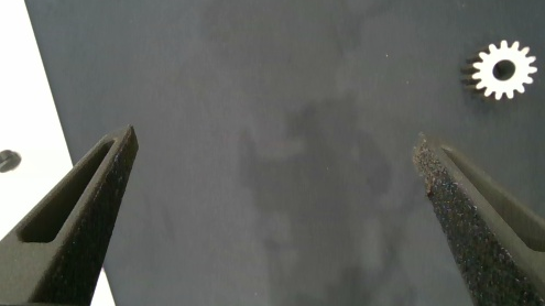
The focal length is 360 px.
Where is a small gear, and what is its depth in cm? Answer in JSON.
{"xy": [503, 67], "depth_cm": 26.9}
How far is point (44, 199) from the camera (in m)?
0.087
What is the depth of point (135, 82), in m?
0.346
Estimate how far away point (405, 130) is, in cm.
30.4
